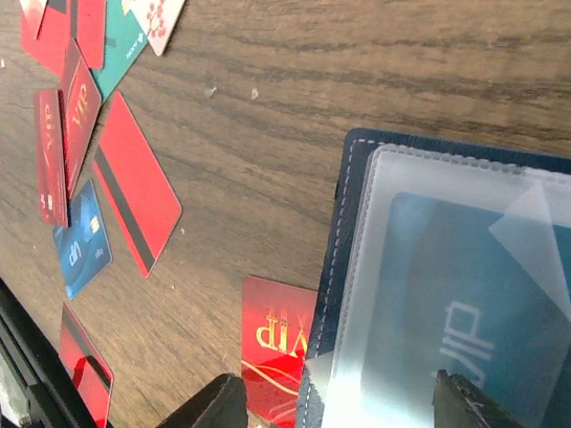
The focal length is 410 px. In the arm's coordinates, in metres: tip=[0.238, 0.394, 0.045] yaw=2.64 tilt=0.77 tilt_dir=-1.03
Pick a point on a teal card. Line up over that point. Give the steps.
Teal card: pixel (124, 36)
Where the gripper would land: (379, 378)
Gap right in the image ≈ -0.155 m
Gap up in the image ≈ 0.133 m
Image right, in the arm's axes = (cos(yaw), sin(yaw)) = (cos(2.64), sin(2.64)) = (-0.877, 0.481)
Image up, in the arm's axes = (-sin(yaw), cos(yaw)) = (-0.481, -0.877)
Move = gap right * image right + gap up * image up = -0.155 * (-0.877, 0.481) + 0.133 * (-0.481, -0.877) = (0.072, -0.191) m
Target = tip + move = (0.238, 0.394) + (0.072, -0.191) = (0.310, 0.203) m
Length of the move = sqrt(0.072^2 + (-0.191)^2) = 0.204 m
Lined up before the move (within 0.02 m)? 0.204 >= 0.02, so no
